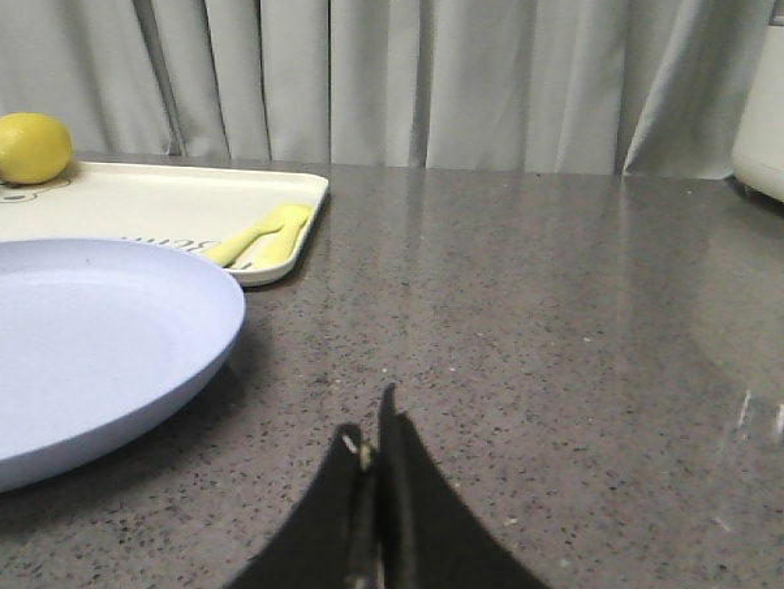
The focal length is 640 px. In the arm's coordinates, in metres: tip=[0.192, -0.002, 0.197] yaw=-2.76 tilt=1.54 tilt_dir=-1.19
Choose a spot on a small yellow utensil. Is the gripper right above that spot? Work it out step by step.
Small yellow utensil: at (253, 235)
Where the gripper would land: below the image
Gap right in the image: about -0.089 m
Gap up in the image: about 0.376 m
Image right, in the arm's axes = (cos(yaw), sin(yaw)) = (cos(-2.76), sin(-2.76)) = (-0.928, -0.372)
Image up, in the arm's axes = (-sin(yaw), cos(yaw)) = (0.372, -0.928)
Move = gap right * image right + gap up * image up = -0.089 * (-0.928, -0.372) + 0.376 * (0.372, -0.928) = (0.222, -0.316) m
Goal = tip + move = (0.192, -0.002) + (0.222, -0.316) = (0.414, -0.318) m
Length of the move = sqrt(0.222^2 + (-0.316)^2) = 0.386 m
Lined up (within 0.02 m)? 0.386 >= 0.02, so no
